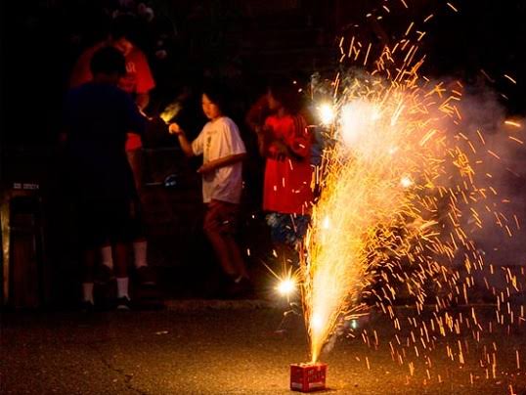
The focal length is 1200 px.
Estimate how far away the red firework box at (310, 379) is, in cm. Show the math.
Edges: (289, 377), (326, 377)
Actual span ≈ 19.8 cm
Apparent span = 326 − 289 = 37 px
Depth = focal length × actual span / apparent span = 1200 × 19.8 / 37 = 642.2 cm
